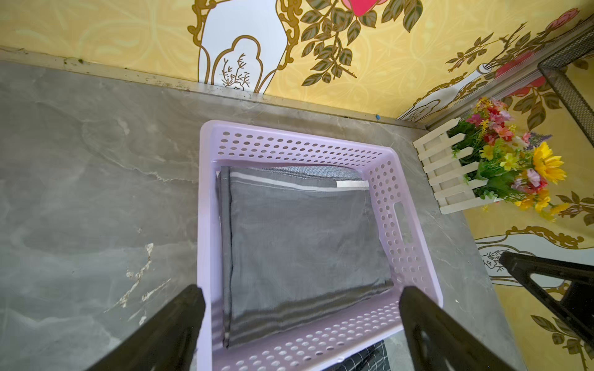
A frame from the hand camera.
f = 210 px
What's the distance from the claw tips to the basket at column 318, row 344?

I'd put it at 18.6 centimeters.

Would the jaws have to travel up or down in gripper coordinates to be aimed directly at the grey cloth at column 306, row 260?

It's down in the gripper's frame.

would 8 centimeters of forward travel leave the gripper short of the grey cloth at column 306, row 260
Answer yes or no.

yes

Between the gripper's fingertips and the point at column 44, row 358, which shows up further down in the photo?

The point at column 44, row 358 is further down in the photo.

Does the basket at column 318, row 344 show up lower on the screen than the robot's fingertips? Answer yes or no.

Yes.

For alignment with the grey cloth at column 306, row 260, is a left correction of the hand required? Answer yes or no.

no

